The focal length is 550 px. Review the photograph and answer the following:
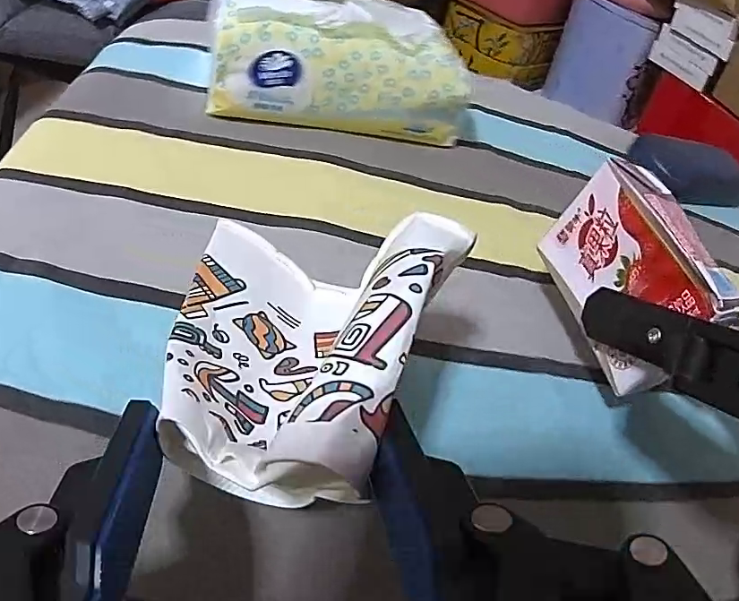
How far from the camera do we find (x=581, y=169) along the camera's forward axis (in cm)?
32.5

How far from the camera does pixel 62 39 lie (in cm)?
42.4

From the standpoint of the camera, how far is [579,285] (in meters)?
0.205

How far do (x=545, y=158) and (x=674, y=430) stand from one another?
0.185 m

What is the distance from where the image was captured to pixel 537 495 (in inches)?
6.43

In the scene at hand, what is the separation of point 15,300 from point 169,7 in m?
0.415

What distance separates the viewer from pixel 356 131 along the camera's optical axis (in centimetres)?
27.2

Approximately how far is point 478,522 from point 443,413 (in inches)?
3.81

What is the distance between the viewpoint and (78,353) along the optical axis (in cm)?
15.0

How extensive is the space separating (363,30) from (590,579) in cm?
24.3

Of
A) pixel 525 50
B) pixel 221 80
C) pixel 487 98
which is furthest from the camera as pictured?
pixel 525 50

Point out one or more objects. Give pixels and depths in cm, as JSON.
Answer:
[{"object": "carton", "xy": [641, 270], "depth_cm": 18.6}, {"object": "yellow tissue pack", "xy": [337, 64], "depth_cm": 24.3}, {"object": "crushed white paper cup", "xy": [301, 351], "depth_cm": 13.1}, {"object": "striped table", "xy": [59, 217], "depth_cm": 18.4}]

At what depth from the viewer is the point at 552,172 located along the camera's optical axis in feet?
1.016

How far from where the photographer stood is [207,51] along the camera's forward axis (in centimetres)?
30.3

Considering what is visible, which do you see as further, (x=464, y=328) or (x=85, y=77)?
(x=85, y=77)

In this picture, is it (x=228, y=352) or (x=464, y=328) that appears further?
(x=464, y=328)

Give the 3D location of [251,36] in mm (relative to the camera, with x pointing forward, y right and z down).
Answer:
(228, -51, -122)

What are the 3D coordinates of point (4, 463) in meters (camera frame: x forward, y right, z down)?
(0.119, -0.095, 0.046)
